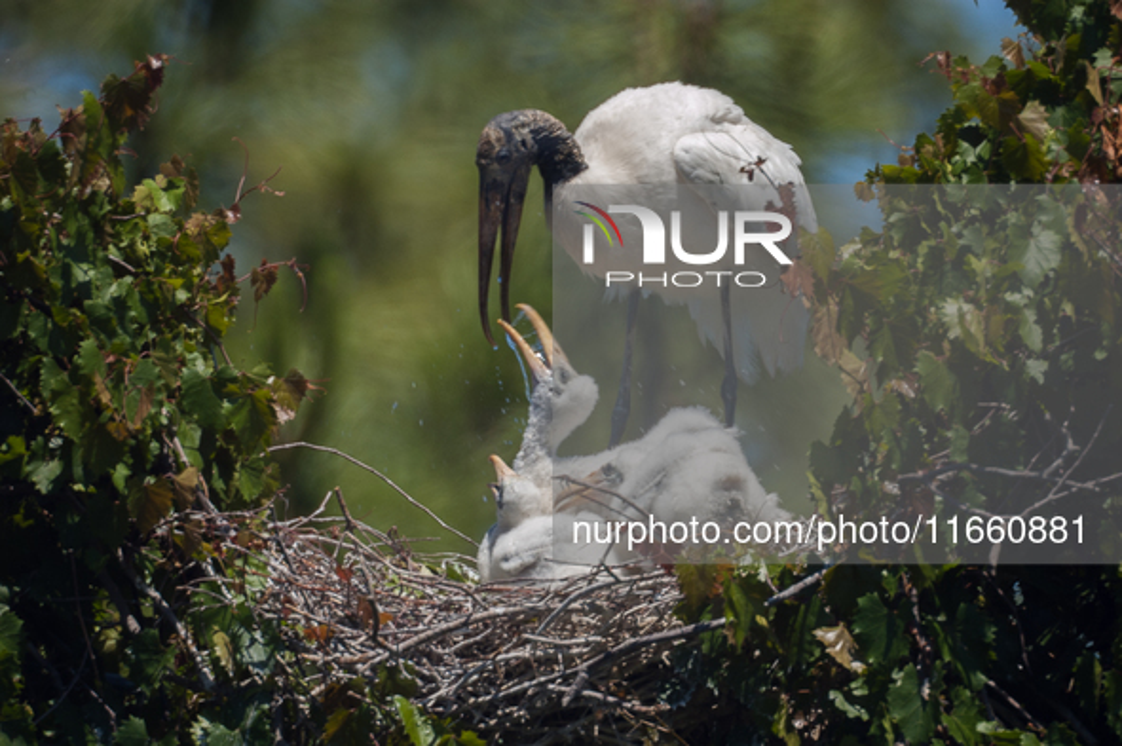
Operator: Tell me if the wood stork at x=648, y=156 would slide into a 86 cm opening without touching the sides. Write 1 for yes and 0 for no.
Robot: 1
